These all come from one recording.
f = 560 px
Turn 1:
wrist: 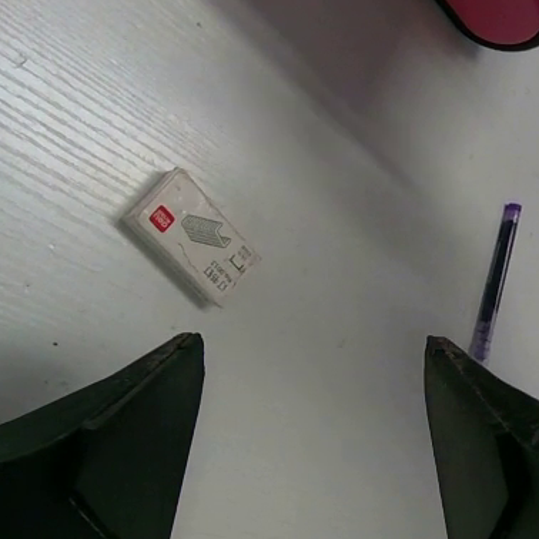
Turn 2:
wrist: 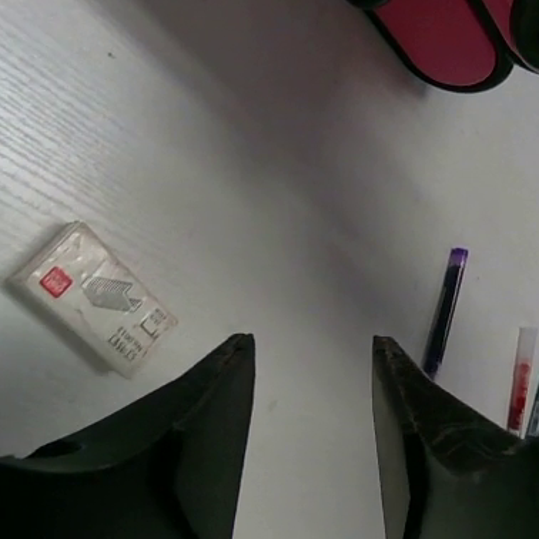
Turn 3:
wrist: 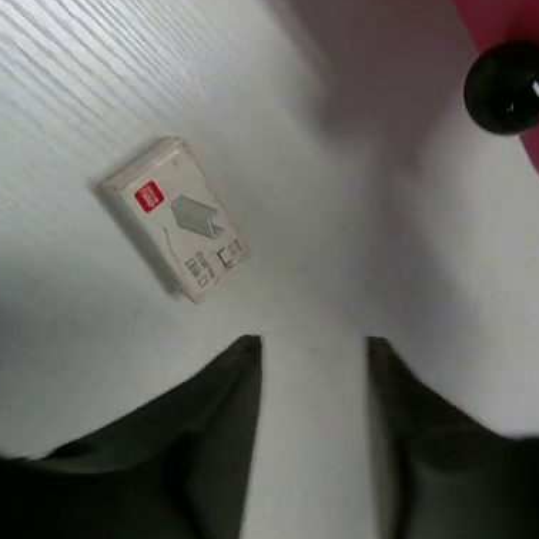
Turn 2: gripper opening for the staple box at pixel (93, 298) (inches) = 1.1
